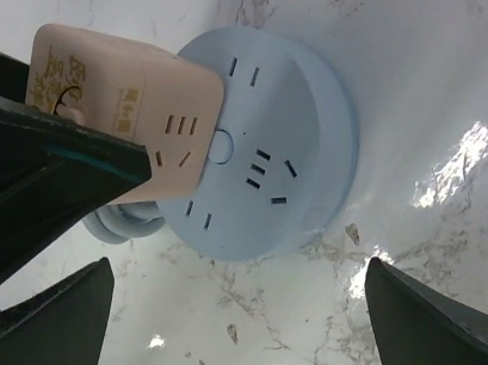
How far ahead of the fingertips is the pale blue round plastic socket, measured along the gripper's pointing direction, in cm? Roughly is fine. Answer: 5 cm
Determine if the pale blue round plastic socket is positioned left of the end effector. (yes/no) Answer: no
